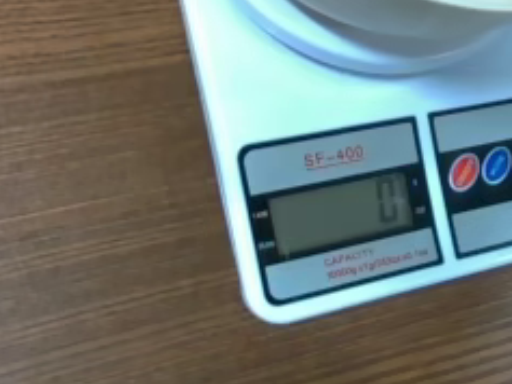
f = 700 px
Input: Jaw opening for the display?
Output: 1.9 centimeters
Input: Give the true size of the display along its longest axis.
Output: 5.1 centimeters
